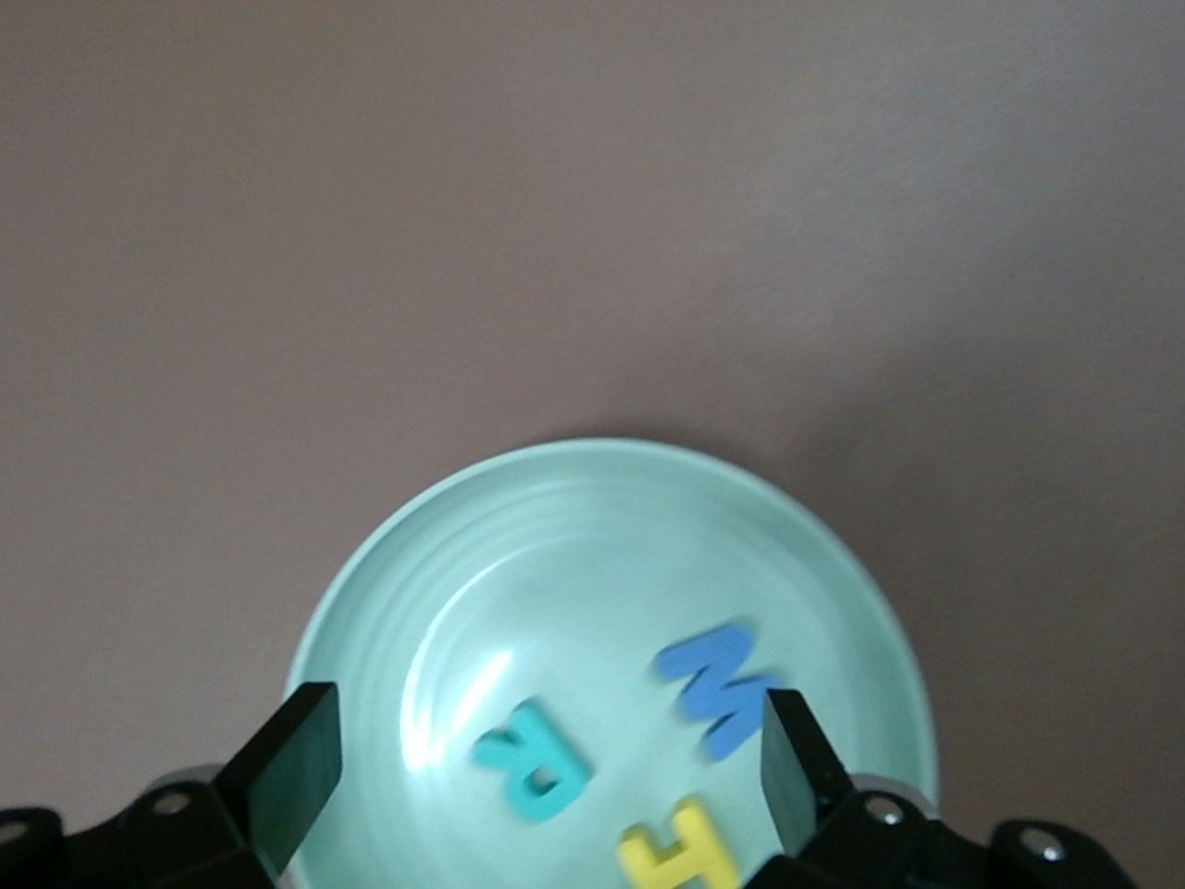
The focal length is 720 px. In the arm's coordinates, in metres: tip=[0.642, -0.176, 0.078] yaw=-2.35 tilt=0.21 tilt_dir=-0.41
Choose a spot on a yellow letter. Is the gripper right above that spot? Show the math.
Yellow letter: at (697, 852)
Going straight down, the gripper lands at: (586, 660)
Gap right in the image ≈ 0.036 m
Gap up in the image ≈ -0.060 m
Image right, in the arm's axes = (cos(yaw), sin(yaw)) = (cos(-2.35), sin(-2.35)) = (-0.703, -0.711)
Image up, in the arm's axes = (-sin(yaw), cos(yaw)) = (0.711, -0.703)
Move = gap right · image right + gap up · image up = 0.036 · (-0.703, -0.711) + (-0.060) · (0.711, -0.703) = (-0.068, 0.017) m
Goal = tip + move = (0.642, -0.176) + (-0.068, 0.017) = (0.574, -0.159) m
Length of the move = √((-0.068)² + 0.017²) = 0.070 m
Lined up (within 0.02 m)? 0.070 ≥ 0.02, so no
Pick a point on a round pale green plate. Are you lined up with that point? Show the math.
Round pale green plate: at (537, 578)
Going straight down, the gripper lands at: (586, 660)
Gap right in the image ≈ -0.016 m
Gap up in the image ≈ 0.028 m
Image right, in the arm's axes = (cos(yaw), sin(yaw)) = (cos(-2.35), sin(-2.35)) = (-0.703, -0.711)
Image up, in the arm's axes = (-sin(yaw), cos(yaw)) = (0.711, -0.703)
Move = gap right · image right + gap up · image up = -0.016 · (-0.703, -0.711) + 0.028 · (0.711, -0.703) = (0.031, -0.008) m
Goal = tip + move = (0.642, -0.176) + (0.031, -0.008) = (0.673, -0.184) m
Length of the move = √(0.031² + (-0.008)²) = 0.032 m
Lined up (within 0.02 m)? 0.032 ≥ 0.02, so no
